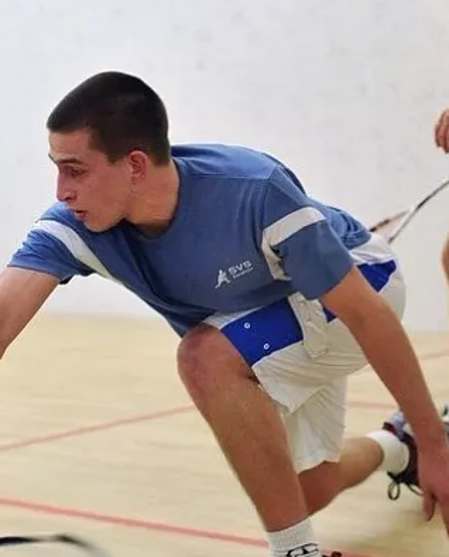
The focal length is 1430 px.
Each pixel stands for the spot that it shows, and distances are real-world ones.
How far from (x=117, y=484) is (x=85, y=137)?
119cm

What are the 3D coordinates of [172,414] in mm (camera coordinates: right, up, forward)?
(-124, -328, 3433)

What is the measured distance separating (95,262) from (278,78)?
3477mm

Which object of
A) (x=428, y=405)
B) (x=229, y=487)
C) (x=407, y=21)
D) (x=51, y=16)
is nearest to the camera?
(x=428, y=405)

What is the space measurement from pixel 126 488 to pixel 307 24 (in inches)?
107

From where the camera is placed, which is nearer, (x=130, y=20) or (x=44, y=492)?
(x=44, y=492)

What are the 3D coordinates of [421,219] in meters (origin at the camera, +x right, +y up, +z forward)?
(0.67, 0.20, 4.80)

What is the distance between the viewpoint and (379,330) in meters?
1.57

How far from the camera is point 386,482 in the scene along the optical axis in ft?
8.47

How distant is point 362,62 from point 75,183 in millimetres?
3382

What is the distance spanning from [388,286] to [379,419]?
137cm

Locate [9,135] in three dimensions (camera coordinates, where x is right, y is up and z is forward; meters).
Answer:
(-0.90, 0.60, 5.97)

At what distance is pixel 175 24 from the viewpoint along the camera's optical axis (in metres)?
5.38

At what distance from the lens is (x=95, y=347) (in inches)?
190

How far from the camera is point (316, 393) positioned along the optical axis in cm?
200

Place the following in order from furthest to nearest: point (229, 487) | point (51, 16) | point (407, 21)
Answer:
point (51, 16), point (407, 21), point (229, 487)

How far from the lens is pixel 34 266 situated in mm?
1651

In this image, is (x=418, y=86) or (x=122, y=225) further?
(x=418, y=86)

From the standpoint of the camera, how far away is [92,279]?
5.75m

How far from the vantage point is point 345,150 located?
16.2 feet

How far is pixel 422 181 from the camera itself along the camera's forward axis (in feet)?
15.7

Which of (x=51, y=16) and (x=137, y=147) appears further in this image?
(x=51, y=16)

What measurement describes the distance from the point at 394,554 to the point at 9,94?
4.19 meters
